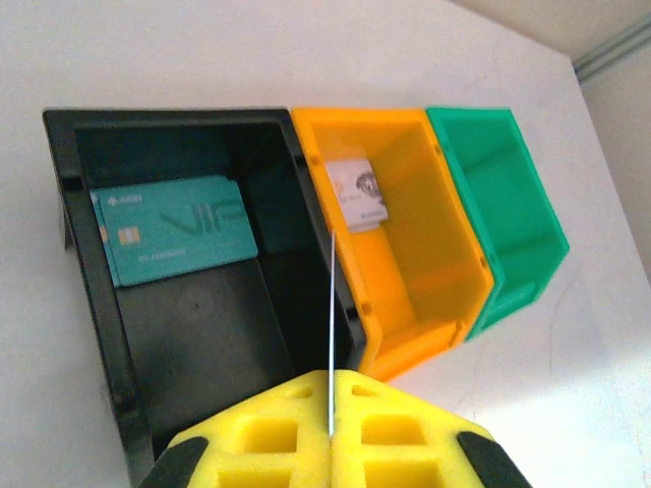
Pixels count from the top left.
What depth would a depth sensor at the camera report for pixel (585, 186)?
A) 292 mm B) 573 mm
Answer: B) 573 mm
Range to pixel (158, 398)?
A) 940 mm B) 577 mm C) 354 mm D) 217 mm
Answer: D) 217 mm
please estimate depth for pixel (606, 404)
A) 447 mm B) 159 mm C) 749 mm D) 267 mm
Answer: A) 447 mm
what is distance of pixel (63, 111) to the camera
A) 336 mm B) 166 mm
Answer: B) 166 mm
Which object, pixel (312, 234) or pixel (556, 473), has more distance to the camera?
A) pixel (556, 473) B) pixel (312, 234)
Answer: A) pixel (556, 473)
